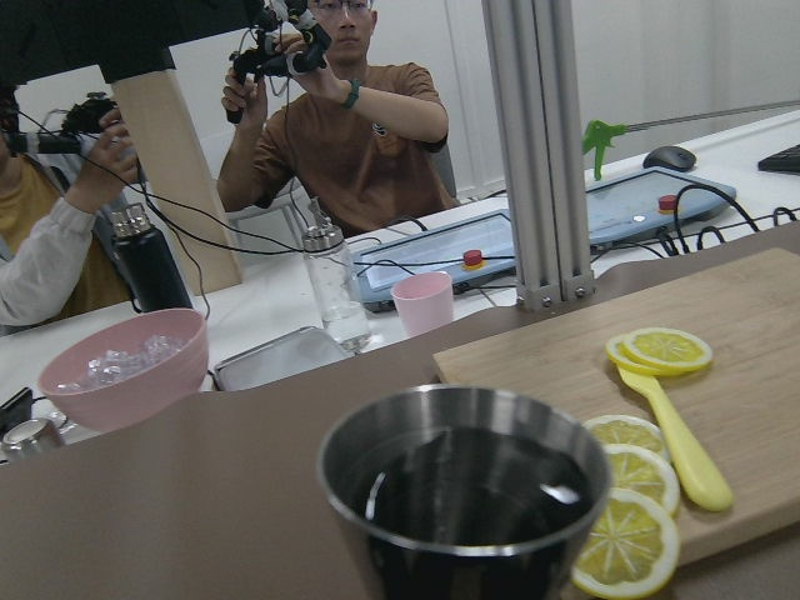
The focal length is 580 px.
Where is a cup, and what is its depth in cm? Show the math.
Position in the image: (423, 294)
Opposite edges: (398, 310), (451, 292)
Size in the image = sqrt((451 - 398)^2 + (310 - 292)^2) = 56 px
Real size: about 6.8 cm
Depth = focal length * real size / size in the image = 580 * 6.8 / 56 = 70.4 cm
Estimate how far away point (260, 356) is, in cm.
73.4
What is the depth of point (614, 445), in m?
0.332
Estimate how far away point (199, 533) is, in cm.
38.3
